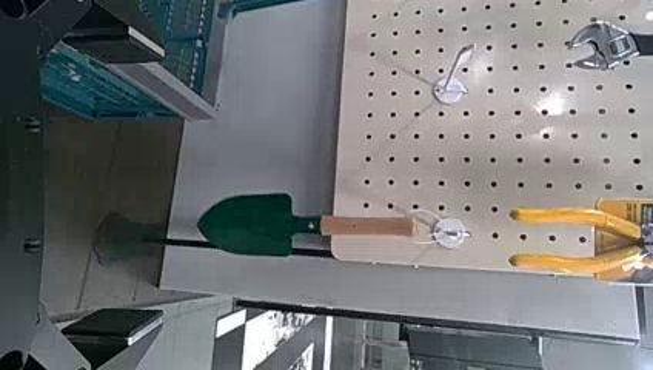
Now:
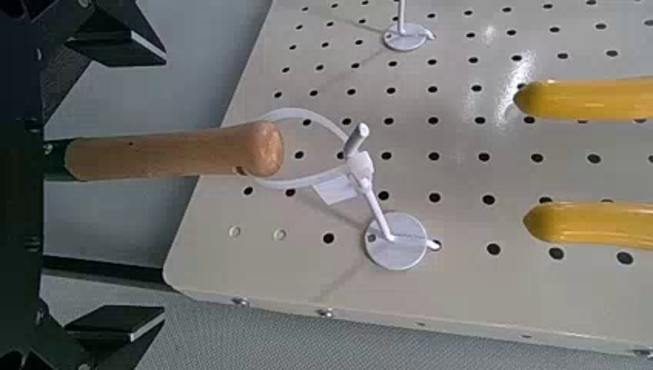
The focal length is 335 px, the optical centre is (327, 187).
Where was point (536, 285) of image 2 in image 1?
[513, 252]
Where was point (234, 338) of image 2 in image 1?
[364, 276]
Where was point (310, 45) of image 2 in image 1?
[382, 93]
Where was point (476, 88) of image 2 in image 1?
[492, 136]
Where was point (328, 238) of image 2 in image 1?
hidden
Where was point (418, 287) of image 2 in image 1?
[460, 254]
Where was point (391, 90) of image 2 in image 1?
[441, 135]
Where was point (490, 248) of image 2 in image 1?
[493, 235]
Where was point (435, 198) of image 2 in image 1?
[467, 208]
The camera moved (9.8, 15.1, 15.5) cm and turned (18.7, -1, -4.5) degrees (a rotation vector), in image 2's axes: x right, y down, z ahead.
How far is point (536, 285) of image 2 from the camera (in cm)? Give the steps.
Match in image 1: (513, 252)
Lens distortion: small
With the camera's turn undone = (513, 252) rotated by (-18.7, 1, 4.5) degrees = (536, 397)
Parallax in y = 397 − 285 = 112 px
Pixels from centre = 397 − 187 = 210 px
Depth = (focal length × move down − pixels from centre × move ahead) / parallax = (335 × 15.1 − 210 × 15.5) / 112 = (5058.5 − 3255) / 112 = 1803.5 / 112 = 16.1 cm
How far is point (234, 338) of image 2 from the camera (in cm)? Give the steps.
Match in image 1: (364, 276)
Lens distortion: small
With the camera's turn undone = (364, 276) rotated by (-18.7, 1, 4.5) degrees = (363, 413)
Parallax in x = 363 − 234 = 129 px
Pixels from centre = 363 − 327 = 36 px
Depth = (focal length × move right − pixels from centre × move ahead) / parallax = (335 × 9.8 − 36 × 15.5) / 129 = (3283 − 558) / 129 = 2725 / 129 = 21.1 cm
